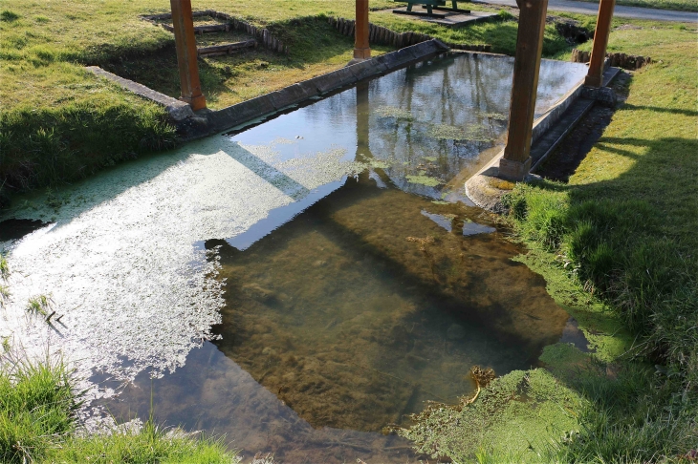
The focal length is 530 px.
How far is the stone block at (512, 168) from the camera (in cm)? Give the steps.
Edges: (498, 168), (530, 168)
Actual size ≈ 35.7 cm
Apparent size = 530 − 498 = 32 px
Depth = focal length × actual size / apparent size = 530 × 35.7 / 32 = 591.3 cm
